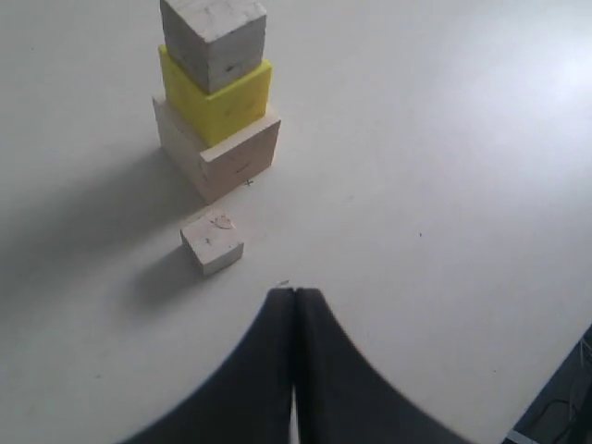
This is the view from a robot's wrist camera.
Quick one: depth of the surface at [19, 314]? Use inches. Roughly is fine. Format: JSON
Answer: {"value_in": 15}
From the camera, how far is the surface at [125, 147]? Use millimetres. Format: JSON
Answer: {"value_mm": 448}
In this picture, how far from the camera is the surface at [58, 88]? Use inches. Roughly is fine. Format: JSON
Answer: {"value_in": 18}
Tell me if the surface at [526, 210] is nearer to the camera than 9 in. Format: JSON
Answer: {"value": false}
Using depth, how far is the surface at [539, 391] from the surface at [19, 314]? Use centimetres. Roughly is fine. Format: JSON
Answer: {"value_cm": 45}
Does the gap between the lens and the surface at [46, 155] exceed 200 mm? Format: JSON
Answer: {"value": true}
